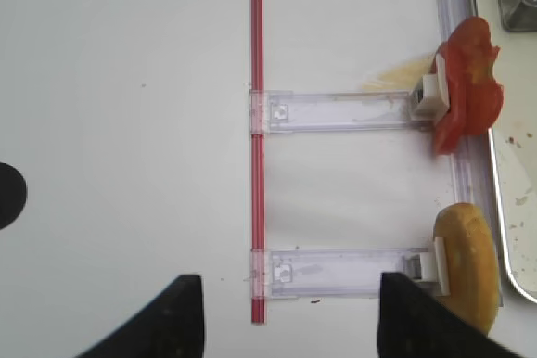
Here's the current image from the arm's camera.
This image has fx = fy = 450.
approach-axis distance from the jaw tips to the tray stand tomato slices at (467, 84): 25cm.
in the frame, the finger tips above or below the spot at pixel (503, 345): Above.
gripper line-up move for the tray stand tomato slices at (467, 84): Right by 14cm and up by 3cm.
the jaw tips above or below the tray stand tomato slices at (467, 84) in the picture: Below.
